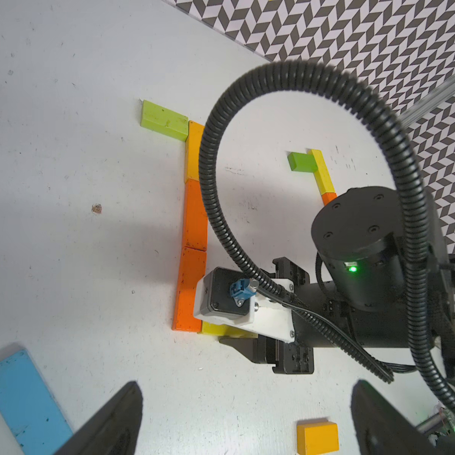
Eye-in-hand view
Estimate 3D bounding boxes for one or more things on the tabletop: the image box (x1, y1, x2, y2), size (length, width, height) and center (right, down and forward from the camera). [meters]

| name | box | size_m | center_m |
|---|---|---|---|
| green block | [141, 100, 188, 141] | [0.059, 0.034, 0.017] | [-0.087, -0.131, 0.356] |

